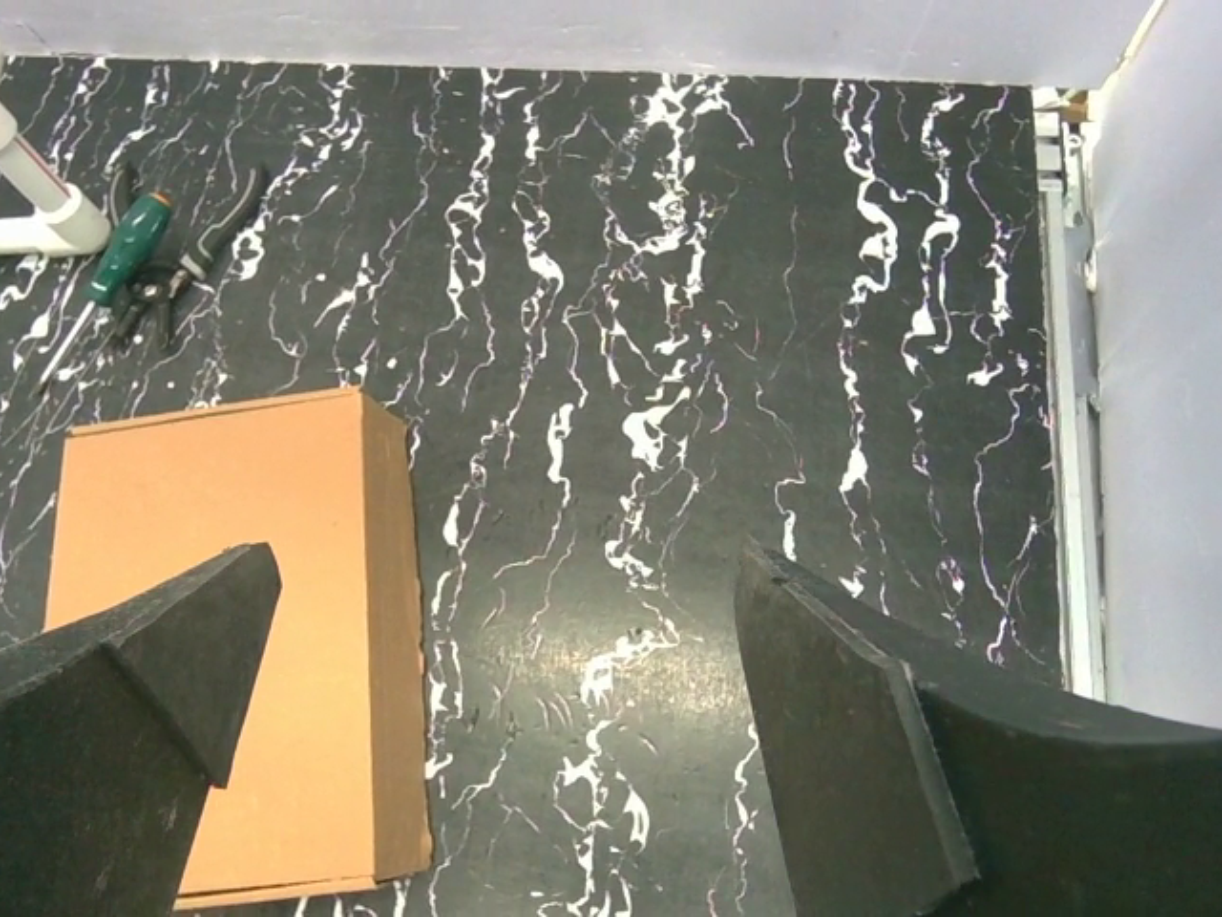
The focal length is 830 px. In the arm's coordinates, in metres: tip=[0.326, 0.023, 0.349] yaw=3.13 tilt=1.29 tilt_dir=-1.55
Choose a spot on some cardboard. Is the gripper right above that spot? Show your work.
Cardboard: at (279, 469)
Where the gripper would land: (603, 740)
Error right in the picture: about -0.170 m
Error up in the picture: about 0.143 m
Picture right, in the arm's axes = (cos(yaw), sin(yaw)) = (cos(3.13), sin(3.13)) = (-1.000, 0.012)
Picture up, in the arm's axes = (-sin(yaw), cos(yaw)) = (-0.012, -1.000)
Move = error right * picture right + error up * picture up = -0.170 * (-1.000, 0.012) + 0.143 * (-0.012, -1.000) = (0.168, -0.145) m
Target = tip + move = (0.326, 0.023) + (0.168, -0.145) = (0.494, -0.122) m
Distance to move = sqrt(0.168^2 + (-0.145)^2) = 0.222 m
Lined up (within 0.02 m)? 0.222 >= 0.02, so no
